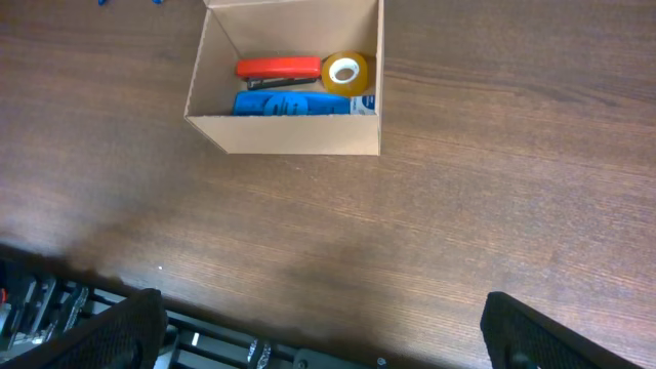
### Calculate the gripper-frame translation, excluding approach, that aligns the gripper with the close tape roll. Measure in centimeters.
2.2 centimeters right, 1.2 centimeters up

### The close tape roll: how far in front of the fingers, along the direction the hand points? Measure in centimeters.
34.4 centimeters

